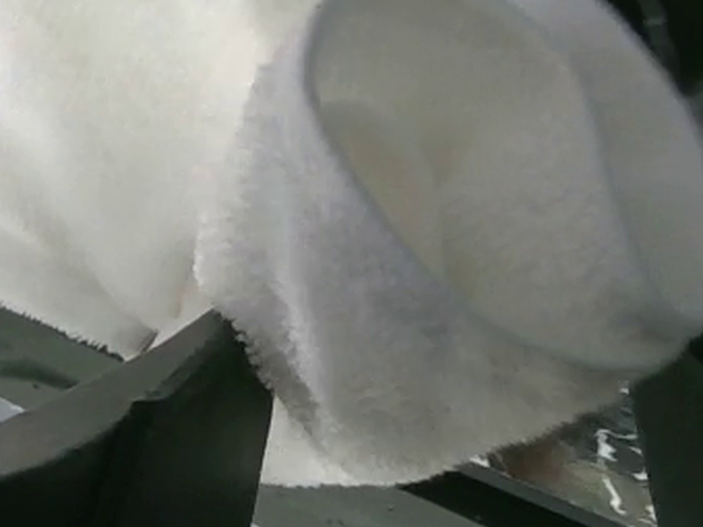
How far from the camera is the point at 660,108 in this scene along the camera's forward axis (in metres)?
0.107

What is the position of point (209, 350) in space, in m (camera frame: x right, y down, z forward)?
(-0.018, 0.011, 0.112)

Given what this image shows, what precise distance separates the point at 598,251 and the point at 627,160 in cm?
1.7

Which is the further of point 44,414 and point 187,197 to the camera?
point 187,197

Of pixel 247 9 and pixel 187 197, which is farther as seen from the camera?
pixel 187 197

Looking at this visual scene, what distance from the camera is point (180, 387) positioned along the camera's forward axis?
10.1 centimetres

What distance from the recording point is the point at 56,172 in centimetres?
18.5

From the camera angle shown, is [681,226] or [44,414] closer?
[44,414]

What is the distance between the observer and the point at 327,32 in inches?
4.06

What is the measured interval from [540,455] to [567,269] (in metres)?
0.123

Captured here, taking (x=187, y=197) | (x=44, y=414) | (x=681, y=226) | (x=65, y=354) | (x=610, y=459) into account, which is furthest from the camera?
(x=65, y=354)

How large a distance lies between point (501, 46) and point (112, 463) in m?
0.067

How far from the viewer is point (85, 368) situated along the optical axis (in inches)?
13.68

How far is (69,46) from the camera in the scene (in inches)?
6.17

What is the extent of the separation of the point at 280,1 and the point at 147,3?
0.028 m

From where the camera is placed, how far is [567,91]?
10.2 centimetres

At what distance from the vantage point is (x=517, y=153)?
0.107 meters

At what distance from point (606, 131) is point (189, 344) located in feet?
0.211

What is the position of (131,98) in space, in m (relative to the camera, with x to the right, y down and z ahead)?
(-0.041, -0.032, 0.158)

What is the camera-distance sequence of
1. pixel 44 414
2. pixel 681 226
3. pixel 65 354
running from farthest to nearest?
pixel 65 354
pixel 681 226
pixel 44 414

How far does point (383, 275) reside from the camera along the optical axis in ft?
0.340

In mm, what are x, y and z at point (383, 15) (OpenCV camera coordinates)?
(4, -32, 103)
